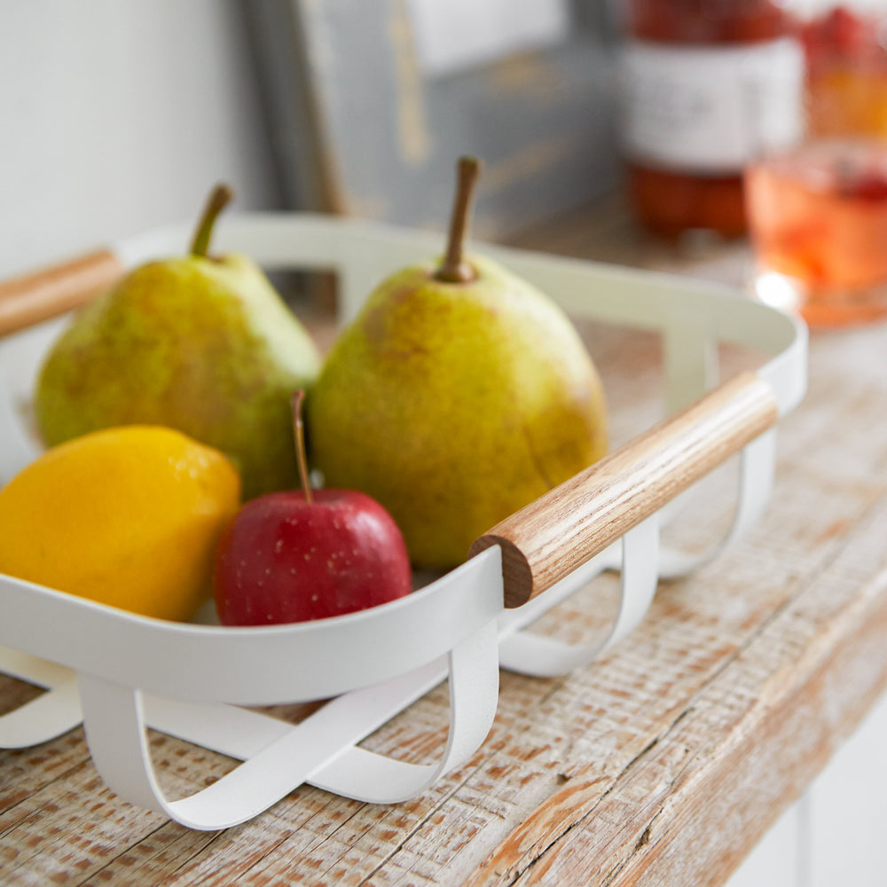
Do you know how wide the red apple located at <308, 555> is? Reply in plain English.
Measured across, the red apple located at <308, 555> comes to 4.9 cm.
the green pear located at <457, 399>, width
Reply in plain English.
The green pear located at <457, 399> is roughly 8.3 cm across.
Give your best guess for how wide the pear stem located at <460, 223> is. Reply in plain English.
The width across the pear stem located at <460, 223> works out to 0.5 cm.
Estimate the light wood handle located at <624, 486>'s real width, not how big it looks in the image. Reply in plain English.
The light wood handle located at <624, 486> is approximately 1.7 cm in width.
Need the farther of the green pear located at <457, 399> and the light wood handle located at <624, 486> from the camera. Reply in plain English.
When the green pear located at <457, 399> and the light wood handle located at <624, 486> are compared by camera distance, the farther is the green pear.
